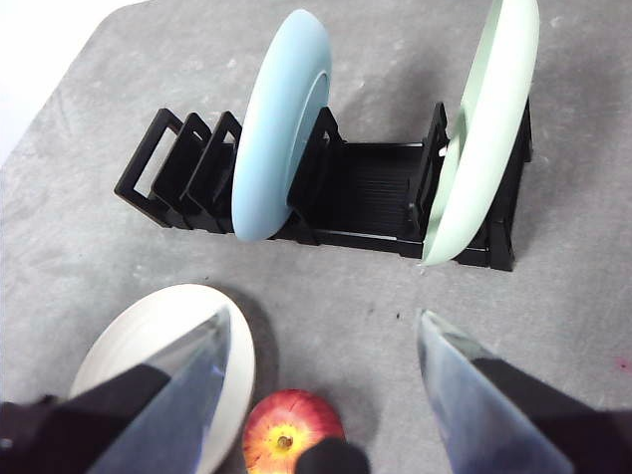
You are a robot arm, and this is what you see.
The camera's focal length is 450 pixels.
1. Give the depth of the surface at (x=526, y=402) relative to the camera. (in centimetres)
8.2 cm or so.
2. How far away does the surface at (x=340, y=329) sit from the point where this was shot (centimetres)?
39.2 cm from the camera.
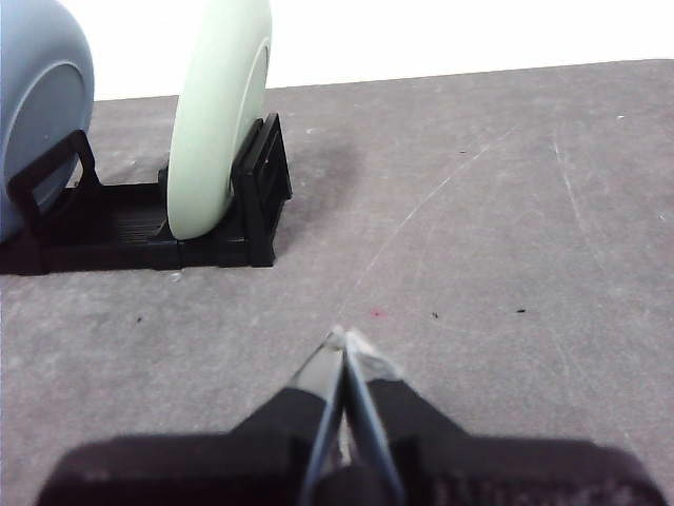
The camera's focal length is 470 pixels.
3. Give the depth of the surface at (x=90, y=367) relative to the camera. (in centimetres)
28.7 cm or so.
4. How far away does the surface at (x=288, y=245) sit from the point where this was shot (centimetres)?
37.9 cm from the camera.
